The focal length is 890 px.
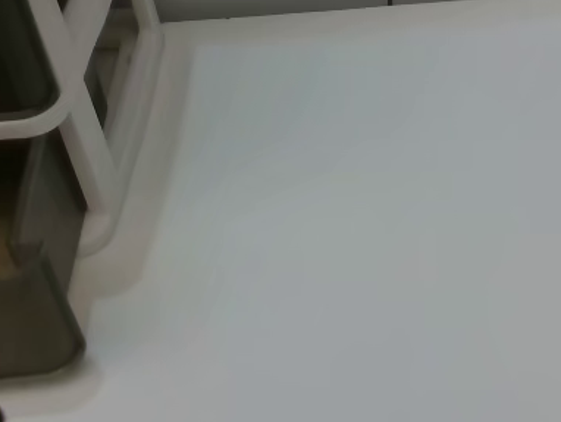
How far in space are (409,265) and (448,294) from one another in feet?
0.099

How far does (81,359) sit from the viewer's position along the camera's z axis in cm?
47.1

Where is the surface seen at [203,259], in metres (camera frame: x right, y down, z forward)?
(-0.044, 0.028, 0.518)

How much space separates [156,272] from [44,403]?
0.316 ft

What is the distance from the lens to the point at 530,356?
446 millimetres

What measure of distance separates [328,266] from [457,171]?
0.372 feet

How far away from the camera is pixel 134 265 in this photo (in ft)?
1.708

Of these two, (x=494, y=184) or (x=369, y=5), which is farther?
(x=369, y=5)

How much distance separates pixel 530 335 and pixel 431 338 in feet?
0.168

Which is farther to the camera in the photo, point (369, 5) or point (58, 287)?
point (369, 5)

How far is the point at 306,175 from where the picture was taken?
0.567 metres

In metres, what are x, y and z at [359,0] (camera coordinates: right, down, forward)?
(0.067, -0.178, 0.756)

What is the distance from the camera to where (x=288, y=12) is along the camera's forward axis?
0.765 m

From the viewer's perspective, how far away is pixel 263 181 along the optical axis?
567 mm

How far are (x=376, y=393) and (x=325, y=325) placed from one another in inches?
1.97

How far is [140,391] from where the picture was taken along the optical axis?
454mm

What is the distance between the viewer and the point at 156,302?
0.497 metres

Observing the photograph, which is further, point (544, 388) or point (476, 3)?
point (476, 3)

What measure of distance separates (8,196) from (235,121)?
165 mm

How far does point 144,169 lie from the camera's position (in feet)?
1.932

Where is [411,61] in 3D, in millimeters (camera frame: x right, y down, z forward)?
(97, -111, 659)
